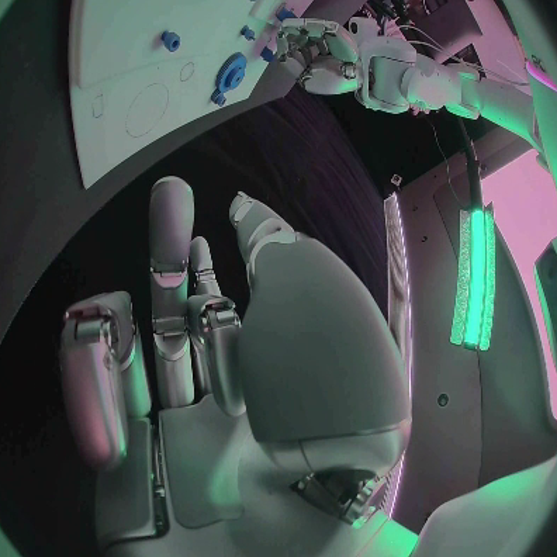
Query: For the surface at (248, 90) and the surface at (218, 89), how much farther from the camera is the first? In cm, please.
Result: about 11.9 centimetres
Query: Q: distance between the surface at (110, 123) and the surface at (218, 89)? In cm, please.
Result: about 18.7 centimetres
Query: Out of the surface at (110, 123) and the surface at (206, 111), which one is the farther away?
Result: the surface at (206, 111)
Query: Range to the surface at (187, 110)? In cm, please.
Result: about 22.7 centimetres
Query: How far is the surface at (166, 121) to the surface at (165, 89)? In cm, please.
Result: about 5.4 centimetres
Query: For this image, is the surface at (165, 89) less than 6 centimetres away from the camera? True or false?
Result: false
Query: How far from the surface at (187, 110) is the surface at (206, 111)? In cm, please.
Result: about 6.1 centimetres
